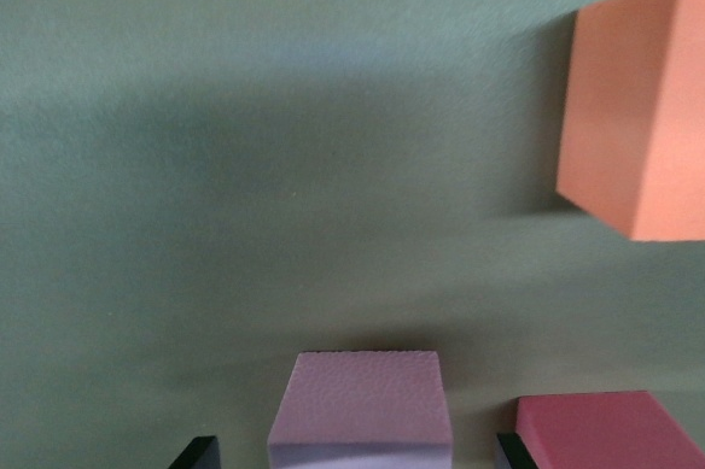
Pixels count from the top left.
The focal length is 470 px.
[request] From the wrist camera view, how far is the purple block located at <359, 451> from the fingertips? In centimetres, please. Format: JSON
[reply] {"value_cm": 2.3}
